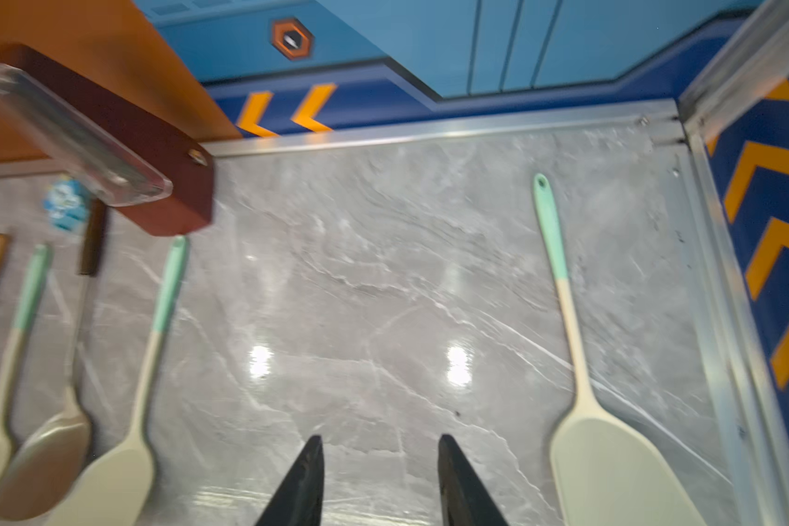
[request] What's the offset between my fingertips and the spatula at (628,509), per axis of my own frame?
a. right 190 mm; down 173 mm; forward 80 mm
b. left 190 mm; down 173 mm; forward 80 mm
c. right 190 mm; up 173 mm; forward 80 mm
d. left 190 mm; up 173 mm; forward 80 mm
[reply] a
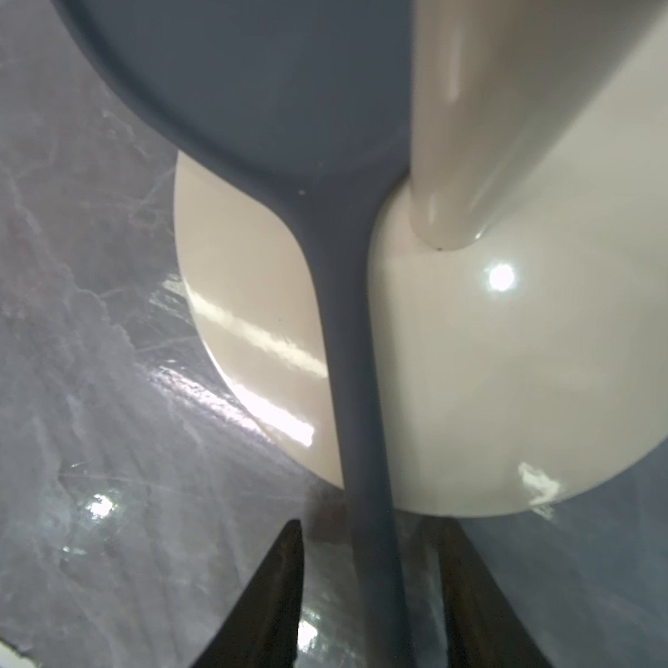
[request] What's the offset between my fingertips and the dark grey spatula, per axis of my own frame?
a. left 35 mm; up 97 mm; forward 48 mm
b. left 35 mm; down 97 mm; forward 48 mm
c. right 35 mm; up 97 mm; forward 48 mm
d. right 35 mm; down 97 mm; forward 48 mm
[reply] a
